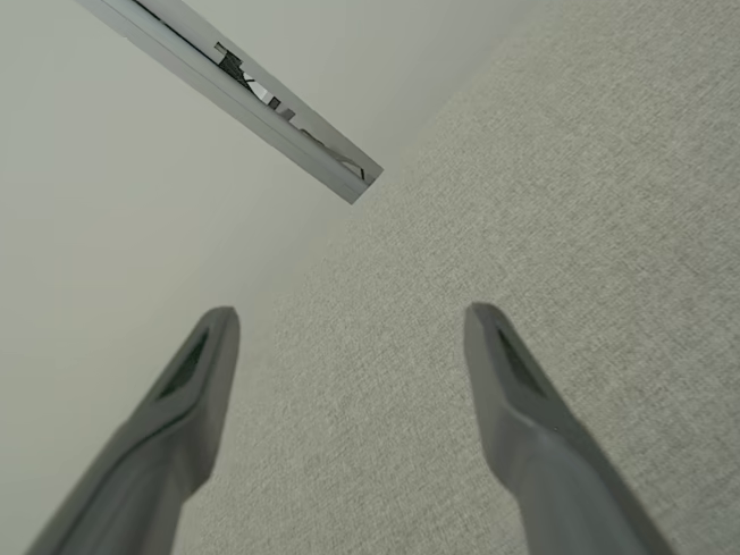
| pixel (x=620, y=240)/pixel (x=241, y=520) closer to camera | Pixel (x=620, y=240) |
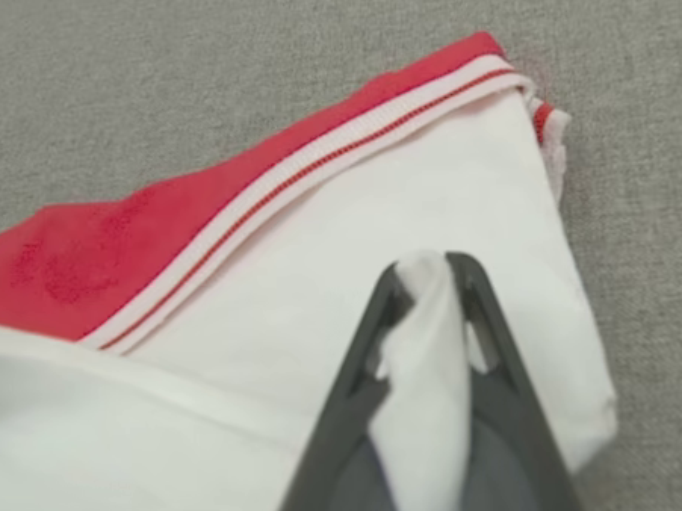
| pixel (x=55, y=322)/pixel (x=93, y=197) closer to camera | Pixel (x=55, y=322) |
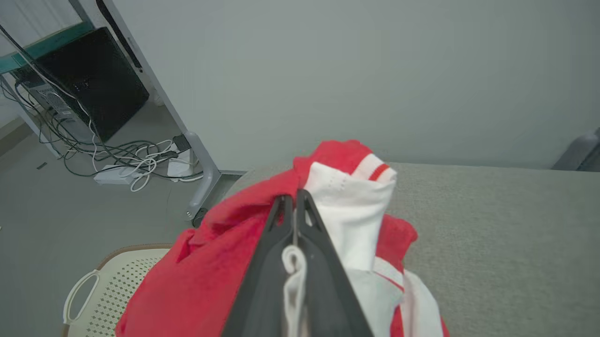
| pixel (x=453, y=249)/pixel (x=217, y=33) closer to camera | Pixel (x=453, y=249) |
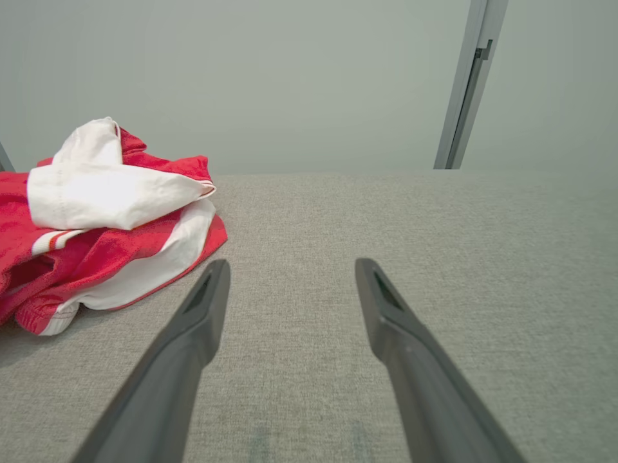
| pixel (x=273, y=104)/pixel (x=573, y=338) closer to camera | Pixel (x=573, y=338) |
